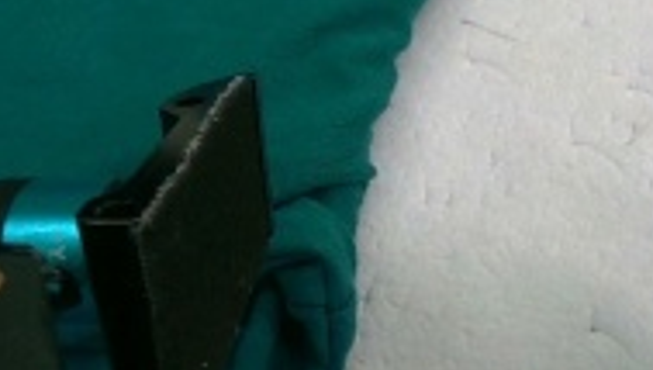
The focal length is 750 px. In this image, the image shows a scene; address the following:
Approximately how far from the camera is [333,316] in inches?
4.86

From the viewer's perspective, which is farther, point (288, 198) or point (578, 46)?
point (578, 46)

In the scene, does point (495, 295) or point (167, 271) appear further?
point (495, 295)

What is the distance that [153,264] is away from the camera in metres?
0.075

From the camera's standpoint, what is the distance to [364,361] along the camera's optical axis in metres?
0.124

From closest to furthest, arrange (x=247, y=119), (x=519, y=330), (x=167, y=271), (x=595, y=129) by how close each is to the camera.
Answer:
(x=167, y=271) → (x=247, y=119) → (x=519, y=330) → (x=595, y=129)

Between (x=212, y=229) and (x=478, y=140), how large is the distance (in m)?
0.073

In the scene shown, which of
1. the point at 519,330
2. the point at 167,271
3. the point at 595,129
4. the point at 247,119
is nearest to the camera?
the point at 167,271

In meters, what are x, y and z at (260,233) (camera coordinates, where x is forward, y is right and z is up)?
(0.103, -0.008, -0.006)

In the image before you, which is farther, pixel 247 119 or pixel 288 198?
pixel 288 198

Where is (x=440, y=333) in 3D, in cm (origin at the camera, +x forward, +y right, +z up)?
(12.5, 1.9, -2.5)

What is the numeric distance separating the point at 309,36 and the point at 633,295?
0.082 metres

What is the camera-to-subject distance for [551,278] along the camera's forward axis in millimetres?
128

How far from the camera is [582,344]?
12.0 cm

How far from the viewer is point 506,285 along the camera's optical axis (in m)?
0.128

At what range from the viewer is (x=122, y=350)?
77 mm

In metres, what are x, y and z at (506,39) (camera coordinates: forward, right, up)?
(0.162, 0.040, 0.032)

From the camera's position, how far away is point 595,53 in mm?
157

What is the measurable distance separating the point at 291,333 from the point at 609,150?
7.0cm

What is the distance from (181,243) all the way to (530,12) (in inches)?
4.50

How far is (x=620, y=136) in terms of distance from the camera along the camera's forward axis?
14.3 cm

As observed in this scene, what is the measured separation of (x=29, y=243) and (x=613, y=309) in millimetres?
90

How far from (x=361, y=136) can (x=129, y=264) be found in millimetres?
75
